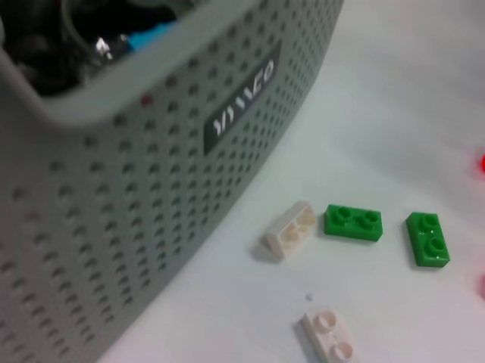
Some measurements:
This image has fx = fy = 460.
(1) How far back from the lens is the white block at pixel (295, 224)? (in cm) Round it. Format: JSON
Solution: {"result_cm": 26}
